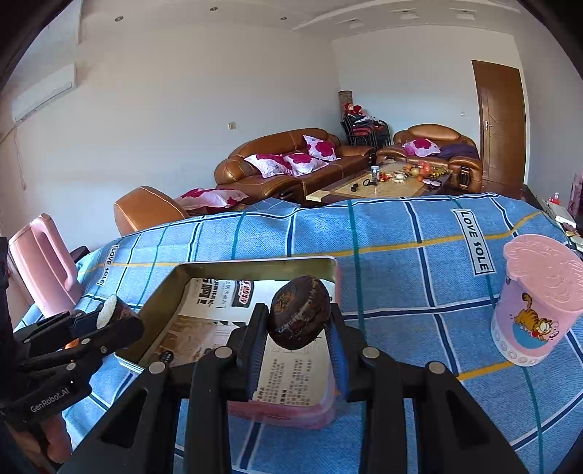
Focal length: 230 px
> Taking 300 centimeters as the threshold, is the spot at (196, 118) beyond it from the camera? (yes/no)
no
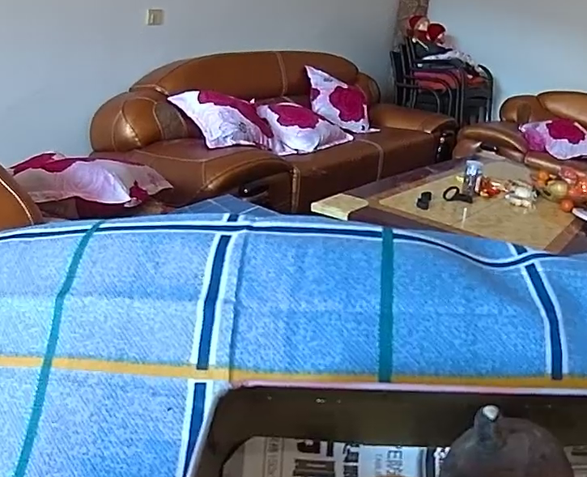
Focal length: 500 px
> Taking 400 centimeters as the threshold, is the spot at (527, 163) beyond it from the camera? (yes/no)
no
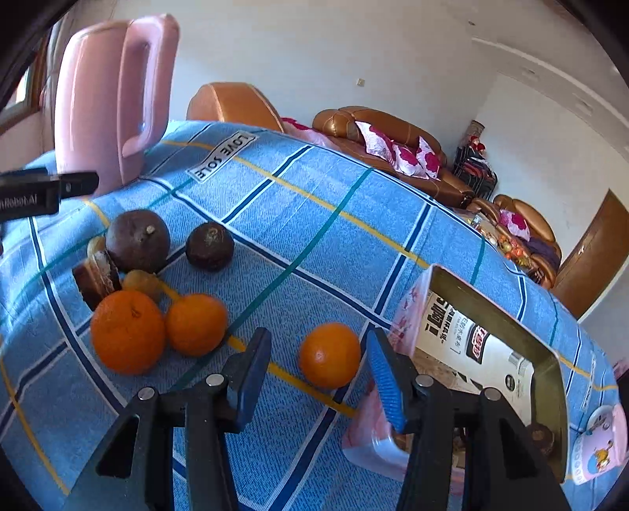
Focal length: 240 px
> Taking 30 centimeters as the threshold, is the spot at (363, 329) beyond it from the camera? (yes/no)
no
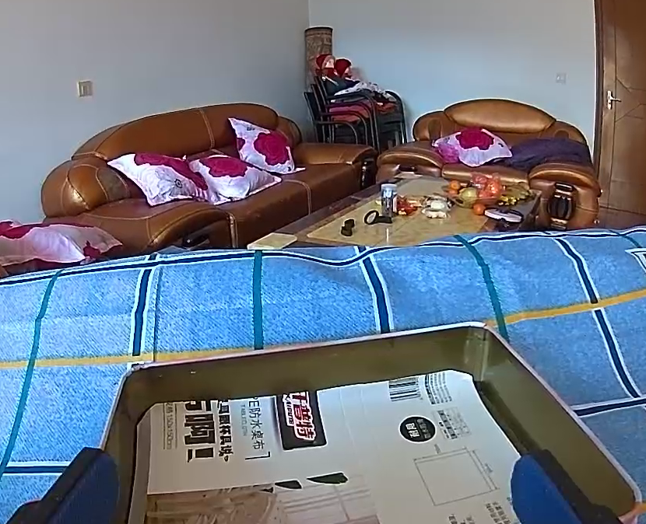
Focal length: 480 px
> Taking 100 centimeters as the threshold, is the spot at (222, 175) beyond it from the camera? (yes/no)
yes
